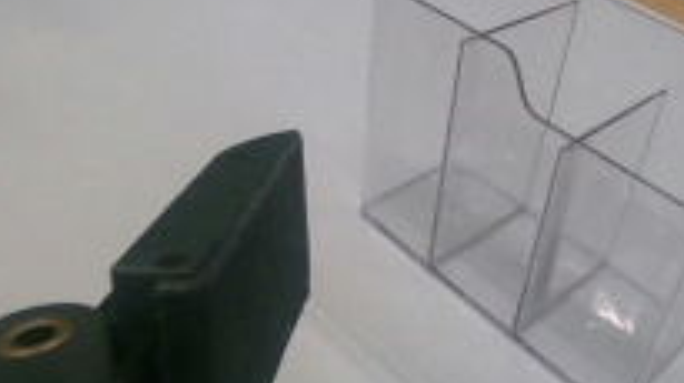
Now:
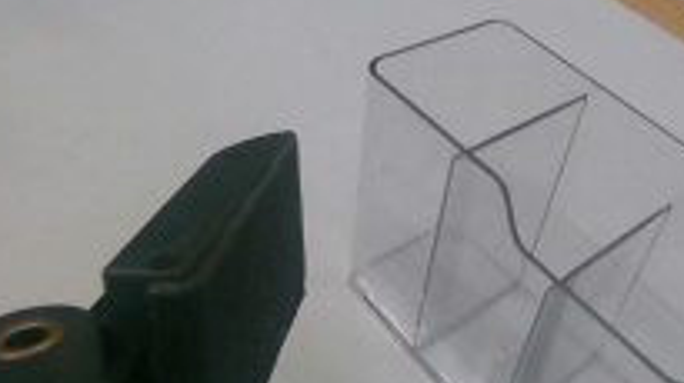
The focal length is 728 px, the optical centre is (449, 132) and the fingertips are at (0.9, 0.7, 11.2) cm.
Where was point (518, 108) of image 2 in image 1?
[521, 5]
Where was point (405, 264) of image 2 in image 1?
[415, 198]
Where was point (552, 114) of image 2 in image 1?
[552, 11]
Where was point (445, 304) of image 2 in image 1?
[456, 226]
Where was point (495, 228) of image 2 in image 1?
[506, 99]
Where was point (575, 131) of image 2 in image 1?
[572, 29]
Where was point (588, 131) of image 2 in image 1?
[583, 30]
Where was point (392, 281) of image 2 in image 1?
[403, 212]
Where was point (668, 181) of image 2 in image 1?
[662, 72]
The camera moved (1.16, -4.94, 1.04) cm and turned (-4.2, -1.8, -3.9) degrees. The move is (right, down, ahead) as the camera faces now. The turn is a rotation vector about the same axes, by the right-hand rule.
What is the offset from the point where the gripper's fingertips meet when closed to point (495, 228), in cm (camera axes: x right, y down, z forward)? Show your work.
Same point in image 1: (506, 99)
Lens distortion: small
With the camera's turn undone = (506, 99) rotated by (4.2, 1.8, 3.9) degrees = (533, 50)
Shift in y = 50 − 228 = -178 px
Pixels from centre = 50 − 132 = -82 px
Depth = (focal length × move down − pixels from centre × move ahead) / shift = (728 × (-4.94) − (-82) × 1.04) / (-178) = (-3596.32 − (-85.28)) / (-178) = -3511.04 / (-178) = 19.7 cm
Right of the camera = (x − centre x) × depth / focal length = (495 − 449) × 19.7 / 728 = 1.2 cm
Down from the camera = (y − centre y) × depth / focal length = (228 − 132) × 19.7 / 728 = 2.6 cm
From the fingertips = (right, down, depth) − fingertips = (1.2, 2.6, 19.7) − (0.9, 0.7, 11.2) = (0.3, 1.9, 8.5) cm
Is that point where the fingertips would close? no
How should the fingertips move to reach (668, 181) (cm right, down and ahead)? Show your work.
Same point in image 1: (662, 72)
Lens distortion: small
With the camera's turn undone = (662, 72) rotated by (4.2, 1.8, 3.9) degrees = (694, 33)
Shift in y = 33 − 181 = -148 px
Pixels from centre = 33 − 132 = -99 px
Depth = (focal length × move down − pixels from centre × move ahead) / shift = (728 × (-4.94) − (-99) × 1.04) / (-148) = (-3596.32 − (-102.96)) / (-148) = -3493.36 / (-148) = 23.6 cm
Right of the camera = (x − centre x) × depth / focal length = (668 − 449) × 23.6 / 728 = 7.1 cm
Down from the camera = (y − centre y) × depth / focal length = (181 − 132) × 23.6 / 728 = 1.6 cm
From the fingertips = (right, down, depth) − fingertips = (7.1, 1.6, 23.6) − (0.9, 0.7, 11.2) = (6.2, 0.9, 12.4) cm
Is that point where the fingertips would close? no
